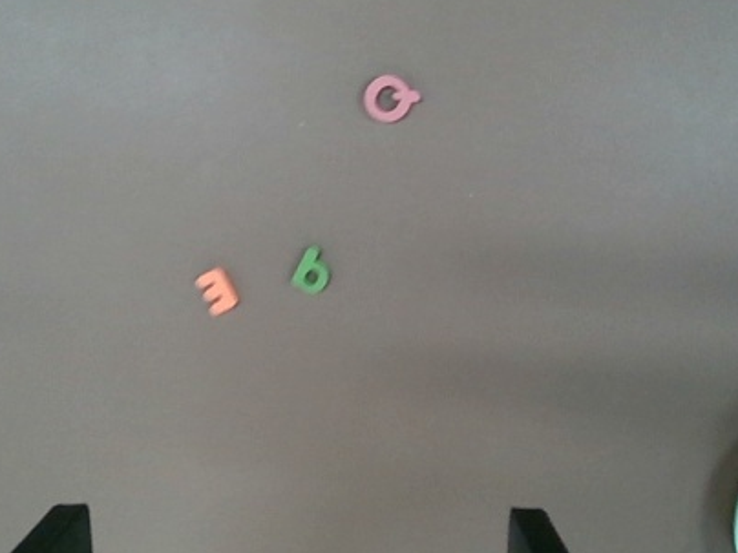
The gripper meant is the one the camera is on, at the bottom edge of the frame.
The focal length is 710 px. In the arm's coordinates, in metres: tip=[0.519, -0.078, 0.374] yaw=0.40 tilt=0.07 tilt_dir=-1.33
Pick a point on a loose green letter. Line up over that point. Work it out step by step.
Loose green letter: at (311, 271)
Spot straight below the gripper: (336, 283)
Error right in the image ~ -0.019 m
Error up in the image ~ 0.010 m
Image right, in the arm's axes = (cos(yaw), sin(yaw)) = (cos(0.40), sin(0.40)) = (0.921, 0.389)
Image up, in the arm's axes = (-sin(yaw), cos(yaw)) = (-0.389, 0.921)
Move = error right * image right + error up * image up = -0.019 * (0.921, 0.389) + 0.010 * (-0.389, 0.921) = (-0.021, 0.002) m
New position = tip + move = (0.519, -0.078) + (-0.021, 0.002) = (0.498, -0.076) m
Distance to move = sqrt((-0.021)**2 + 0.002**2) = 0.021 m
Lined up before moving (within 0.02 m)? 0.021 >= 0.02, so no
